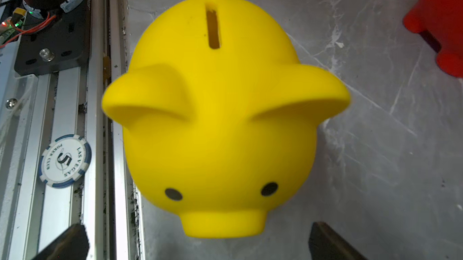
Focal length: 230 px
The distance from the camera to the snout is 9.0 cm.
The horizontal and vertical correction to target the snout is 0.9 cm to the right and 1.0 cm up.
